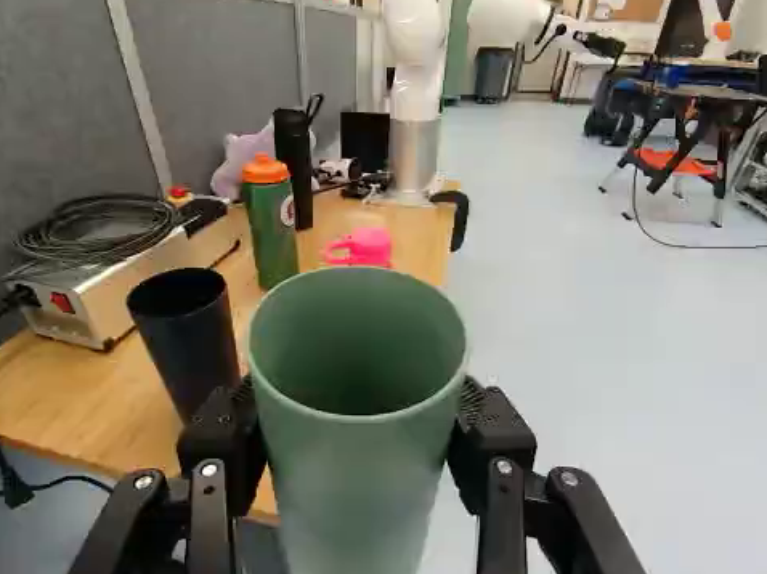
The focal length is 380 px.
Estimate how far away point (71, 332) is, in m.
0.52
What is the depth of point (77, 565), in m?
0.09
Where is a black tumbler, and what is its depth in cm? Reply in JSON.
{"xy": [190, 335], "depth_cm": 33.6}
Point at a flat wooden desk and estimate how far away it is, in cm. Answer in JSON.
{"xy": [73, 396], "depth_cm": 46.4}
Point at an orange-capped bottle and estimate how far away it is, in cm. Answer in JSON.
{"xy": [270, 228], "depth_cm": 59.7}
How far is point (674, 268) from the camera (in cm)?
217.1
